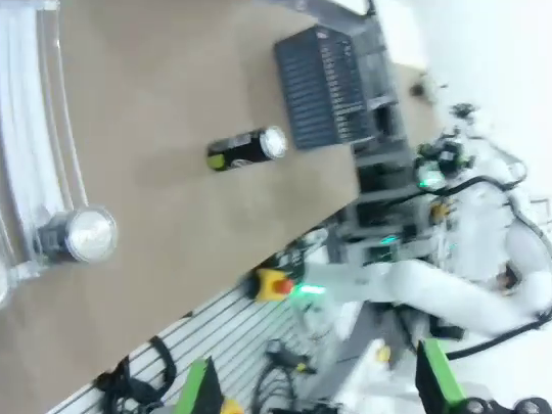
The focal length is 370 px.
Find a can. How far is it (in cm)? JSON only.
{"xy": [262, 144], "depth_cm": 57.7}
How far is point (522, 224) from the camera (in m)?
0.870
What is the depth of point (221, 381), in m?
0.827
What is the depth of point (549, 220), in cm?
352.5
